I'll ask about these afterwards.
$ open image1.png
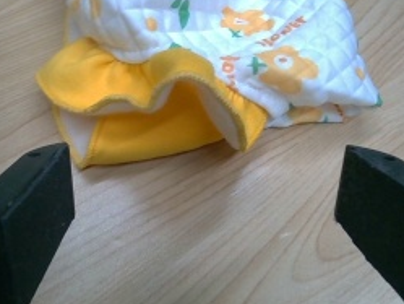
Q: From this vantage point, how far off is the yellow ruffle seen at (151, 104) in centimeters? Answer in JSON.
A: {"answer_cm": 13.4}
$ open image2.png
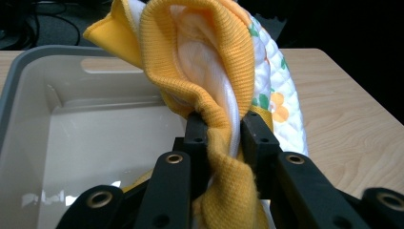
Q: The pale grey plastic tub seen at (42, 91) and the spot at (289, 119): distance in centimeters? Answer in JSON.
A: {"answer_cm": 27.9}
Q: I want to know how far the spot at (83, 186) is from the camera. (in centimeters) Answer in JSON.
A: {"answer_cm": 23.4}
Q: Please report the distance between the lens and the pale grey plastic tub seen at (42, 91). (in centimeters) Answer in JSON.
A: {"answer_cm": 25.0}
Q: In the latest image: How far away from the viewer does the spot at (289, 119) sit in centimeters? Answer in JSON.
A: {"answer_cm": 12.4}
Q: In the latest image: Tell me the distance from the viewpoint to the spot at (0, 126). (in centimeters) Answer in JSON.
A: {"answer_cm": 17.1}
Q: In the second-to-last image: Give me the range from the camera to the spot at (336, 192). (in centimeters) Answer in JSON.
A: {"answer_cm": 16.9}
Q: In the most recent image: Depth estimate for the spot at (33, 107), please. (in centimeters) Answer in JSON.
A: {"answer_cm": 22.6}
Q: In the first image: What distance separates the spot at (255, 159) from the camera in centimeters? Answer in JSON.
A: {"answer_cm": 17.1}
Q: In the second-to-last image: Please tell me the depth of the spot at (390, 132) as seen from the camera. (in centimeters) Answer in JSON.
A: {"answer_cm": 19.4}
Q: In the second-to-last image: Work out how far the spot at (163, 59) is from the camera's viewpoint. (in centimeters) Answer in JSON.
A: {"answer_cm": 13.5}
